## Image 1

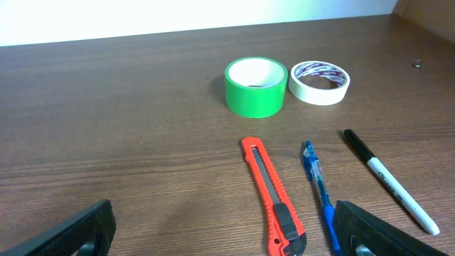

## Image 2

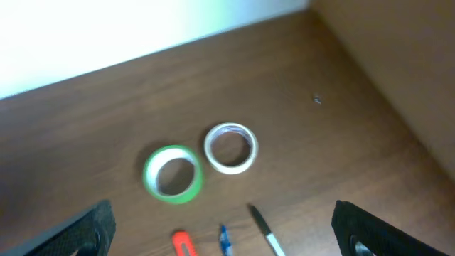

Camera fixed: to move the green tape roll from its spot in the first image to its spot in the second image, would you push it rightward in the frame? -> No
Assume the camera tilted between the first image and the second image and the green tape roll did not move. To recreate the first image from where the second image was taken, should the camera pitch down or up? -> Down
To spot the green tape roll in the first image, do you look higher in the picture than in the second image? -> Yes
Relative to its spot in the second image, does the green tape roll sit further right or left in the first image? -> Right
